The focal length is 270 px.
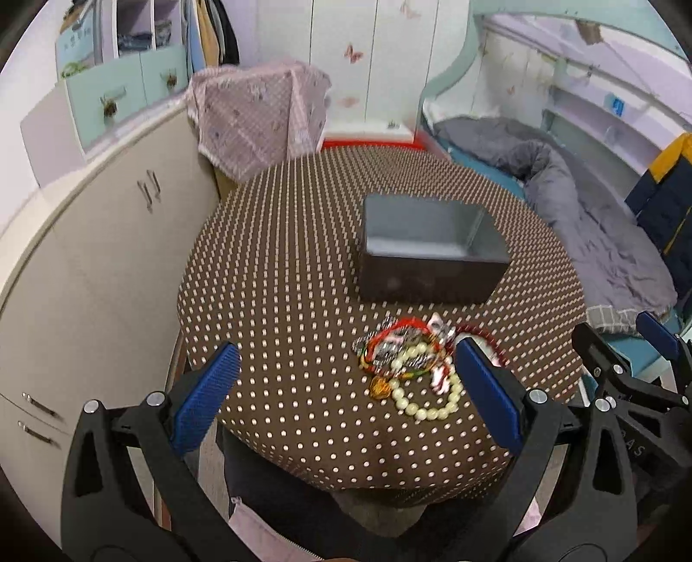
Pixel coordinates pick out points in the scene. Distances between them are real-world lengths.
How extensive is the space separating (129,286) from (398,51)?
6.094 ft

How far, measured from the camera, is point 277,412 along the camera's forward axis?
0.185 meters

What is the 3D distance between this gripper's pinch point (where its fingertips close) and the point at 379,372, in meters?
0.096

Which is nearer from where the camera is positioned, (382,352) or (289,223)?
(382,352)

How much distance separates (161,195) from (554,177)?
1.465 meters

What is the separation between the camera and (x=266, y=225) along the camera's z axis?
1.106ft

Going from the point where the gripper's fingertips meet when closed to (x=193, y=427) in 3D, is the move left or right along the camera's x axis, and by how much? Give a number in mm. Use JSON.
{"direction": "left", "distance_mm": 49}

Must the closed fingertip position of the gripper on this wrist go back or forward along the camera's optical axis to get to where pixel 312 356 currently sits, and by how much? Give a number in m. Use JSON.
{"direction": "forward", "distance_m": 0.090}

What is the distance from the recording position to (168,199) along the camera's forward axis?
2.574 feet

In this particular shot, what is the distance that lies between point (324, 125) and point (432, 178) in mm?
1201

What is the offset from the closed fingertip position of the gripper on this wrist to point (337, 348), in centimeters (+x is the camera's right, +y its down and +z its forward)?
(-0.9, 3.6, 9.7)

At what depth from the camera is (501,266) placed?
0.216 meters

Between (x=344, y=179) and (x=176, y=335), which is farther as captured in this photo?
(x=176, y=335)

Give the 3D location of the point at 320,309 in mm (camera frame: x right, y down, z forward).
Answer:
(-26, 40, 254)

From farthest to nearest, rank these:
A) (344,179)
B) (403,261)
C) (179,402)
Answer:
(344,179)
(403,261)
(179,402)

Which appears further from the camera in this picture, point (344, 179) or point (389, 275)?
point (344, 179)

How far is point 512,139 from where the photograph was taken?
1.148m

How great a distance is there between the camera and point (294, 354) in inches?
8.69

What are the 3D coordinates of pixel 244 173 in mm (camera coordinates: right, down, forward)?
(-472, -431, 1110)

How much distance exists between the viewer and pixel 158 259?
75.1 centimetres

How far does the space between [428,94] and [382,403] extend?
6.164 feet

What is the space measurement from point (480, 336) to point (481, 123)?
5.286 ft

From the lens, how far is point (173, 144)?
76.2cm

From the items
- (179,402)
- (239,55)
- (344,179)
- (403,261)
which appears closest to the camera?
(179,402)

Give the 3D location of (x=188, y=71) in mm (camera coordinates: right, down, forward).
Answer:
(-732, -904, 815)

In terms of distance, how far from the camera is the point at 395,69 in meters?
1.368

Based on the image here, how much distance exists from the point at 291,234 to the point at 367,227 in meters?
0.125
